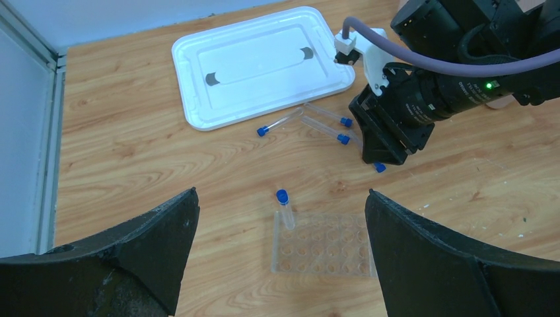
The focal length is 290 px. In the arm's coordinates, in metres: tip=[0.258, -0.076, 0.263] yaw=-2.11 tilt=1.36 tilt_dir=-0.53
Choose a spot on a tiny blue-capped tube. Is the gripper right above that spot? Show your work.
Tiny blue-capped tube: pixel (265, 129)
Spot straight below the gripper: (290, 262)
Offset right in the picture: about -0.040 m
Offset up in the picture: about 0.201 m
Picture right, in the arm's axes = (cos(yaw), sin(yaw)) = (cos(-2.11), sin(-2.11)) = (-0.513, -0.858)
Picture up, in the arm's axes = (-sin(yaw), cos(yaw)) = (0.858, -0.513)
Move = offset right * picture right + offset up * picture up = -0.040 * (-0.513, -0.858) + 0.201 * (0.858, -0.513) = (0.193, -0.069) m
Target = tip + move = (0.258, -0.076) + (0.193, -0.069) = (0.451, -0.145) m
Length of the move = sqrt(0.193^2 + (-0.069)^2) = 0.205 m
Lined up (within 0.02 m)? 0.205 >= 0.02, so no
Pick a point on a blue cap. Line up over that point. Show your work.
Blue cap: pixel (282, 197)
Spot straight below the gripper: (290, 262)
Offset right in the picture: about -0.007 m
Offset up in the picture: about 0.061 m
Picture right, in the arm's axes = (cos(yaw), sin(yaw)) = (cos(-2.11), sin(-2.11)) = (-0.513, -0.858)
Picture up, in the arm's axes = (-sin(yaw), cos(yaw)) = (0.858, -0.513)
Move = offset right * picture right + offset up * picture up = -0.007 * (-0.513, -0.858) + 0.061 * (0.858, -0.513) = (0.056, -0.025) m
Target = tip + move = (0.258, -0.076) + (0.056, -0.025) = (0.314, -0.101) m
Length of the move = sqrt(0.056^2 + (-0.025)^2) = 0.061 m
Lined up before the move (within 0.02 m)? 0.061 >= 0.02, so no
